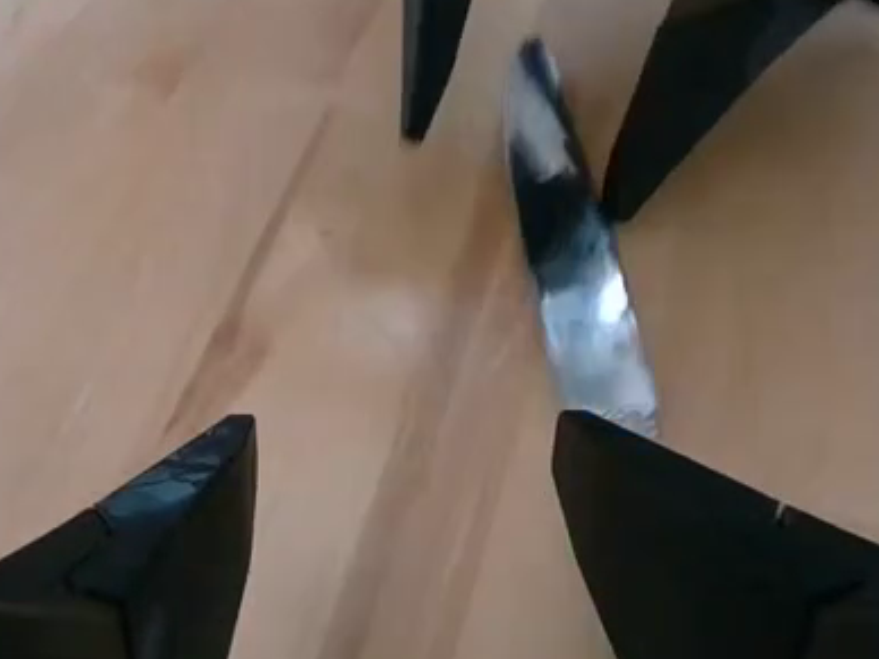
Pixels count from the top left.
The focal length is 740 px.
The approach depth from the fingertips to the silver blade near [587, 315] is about two inches.
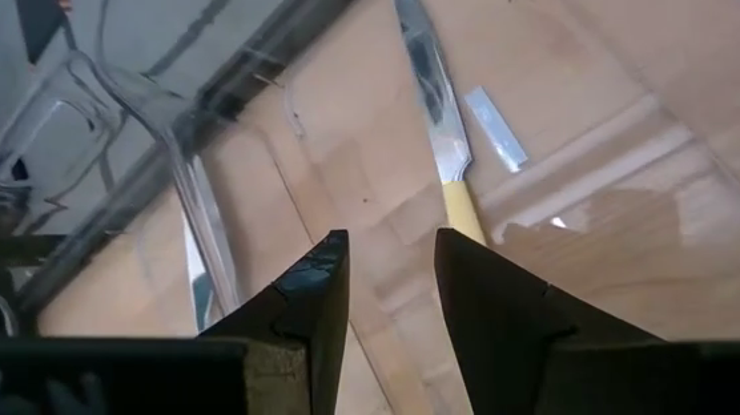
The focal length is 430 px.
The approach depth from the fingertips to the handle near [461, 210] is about three inches.
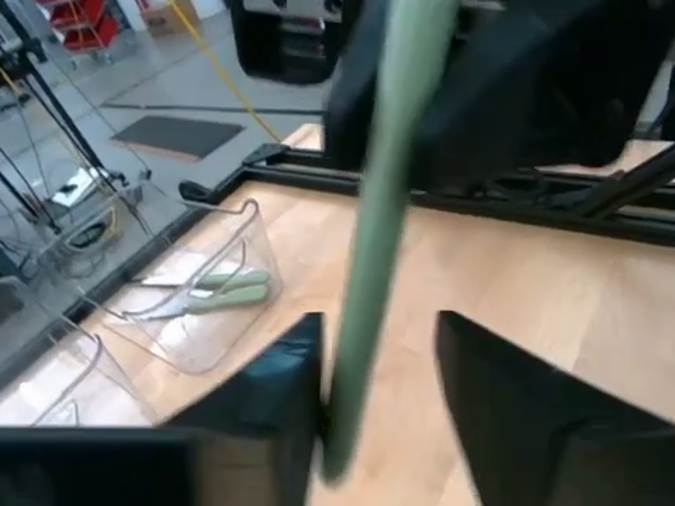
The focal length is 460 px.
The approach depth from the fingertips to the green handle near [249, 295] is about fifteen inches.
